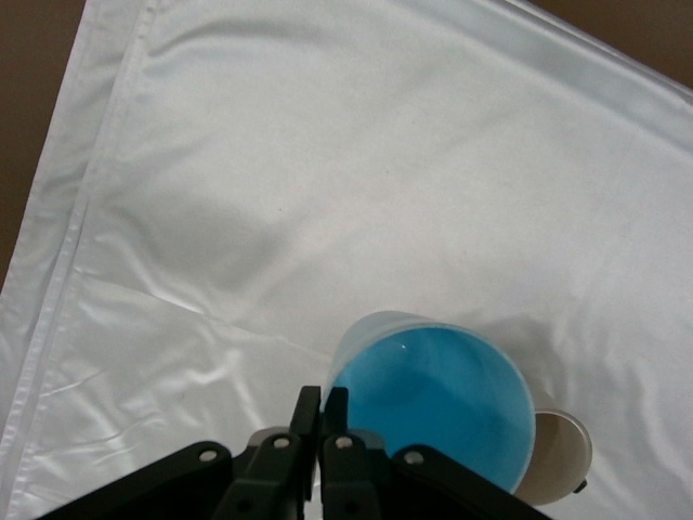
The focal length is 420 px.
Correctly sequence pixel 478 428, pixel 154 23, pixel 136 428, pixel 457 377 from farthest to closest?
pixel 136 428
pixel 154 23
pixel 457 377
pixel 478 428

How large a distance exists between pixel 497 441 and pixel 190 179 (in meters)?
0.322

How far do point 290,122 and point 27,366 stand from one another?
348 mm

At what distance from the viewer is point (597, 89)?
36.4cm

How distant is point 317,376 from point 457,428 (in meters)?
0.238

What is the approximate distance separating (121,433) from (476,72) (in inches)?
19.17

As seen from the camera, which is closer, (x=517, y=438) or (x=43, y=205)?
(x=517, y=438)

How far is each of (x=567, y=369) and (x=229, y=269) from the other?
0.351 meters

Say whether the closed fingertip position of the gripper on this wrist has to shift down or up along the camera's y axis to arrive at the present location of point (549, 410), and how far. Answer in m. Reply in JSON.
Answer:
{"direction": "down", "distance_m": 0.056}

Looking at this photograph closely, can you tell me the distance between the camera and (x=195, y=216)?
14.97 inches

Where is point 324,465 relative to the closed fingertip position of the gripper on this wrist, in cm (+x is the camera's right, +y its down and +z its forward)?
(0.4, -1.1, -5.7)

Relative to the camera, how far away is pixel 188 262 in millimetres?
389

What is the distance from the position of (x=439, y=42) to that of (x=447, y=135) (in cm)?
7.7

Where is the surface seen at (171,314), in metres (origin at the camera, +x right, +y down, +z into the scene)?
(-0.170, 0.048, 0.400)

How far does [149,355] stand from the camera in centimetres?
40.8

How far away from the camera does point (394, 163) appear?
0.375 metres

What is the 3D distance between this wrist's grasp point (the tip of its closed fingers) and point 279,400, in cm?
27.5

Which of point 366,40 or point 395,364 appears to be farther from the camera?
point 366,40

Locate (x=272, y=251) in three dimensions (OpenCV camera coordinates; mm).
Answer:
(-72, -12, 389)

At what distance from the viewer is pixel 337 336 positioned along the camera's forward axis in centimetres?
40.9

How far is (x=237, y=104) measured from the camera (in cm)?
36.1

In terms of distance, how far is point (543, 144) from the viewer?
1.227 ft

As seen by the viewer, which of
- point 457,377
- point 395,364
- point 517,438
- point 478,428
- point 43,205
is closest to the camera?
point 517,438

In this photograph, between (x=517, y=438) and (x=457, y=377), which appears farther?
(x=457, y=377)

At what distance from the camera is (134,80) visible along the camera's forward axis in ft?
1.159

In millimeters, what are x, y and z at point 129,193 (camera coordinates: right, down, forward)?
(-197, -64, 374)

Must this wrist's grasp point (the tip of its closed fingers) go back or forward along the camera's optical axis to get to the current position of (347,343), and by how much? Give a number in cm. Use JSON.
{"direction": "forward", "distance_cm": 4.5}
